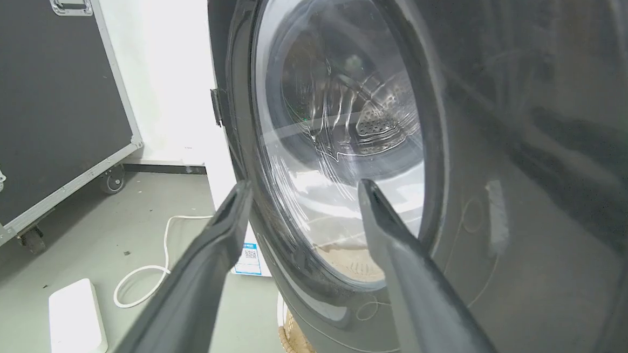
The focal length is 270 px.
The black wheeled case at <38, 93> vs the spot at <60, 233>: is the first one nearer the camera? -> Yes.
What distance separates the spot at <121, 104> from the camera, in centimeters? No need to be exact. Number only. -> 102
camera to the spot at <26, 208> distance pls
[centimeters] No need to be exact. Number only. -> 70
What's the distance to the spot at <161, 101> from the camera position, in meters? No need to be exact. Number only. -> 1.05
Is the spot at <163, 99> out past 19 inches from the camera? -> Yes.
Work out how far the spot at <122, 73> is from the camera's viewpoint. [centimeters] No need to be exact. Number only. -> 100
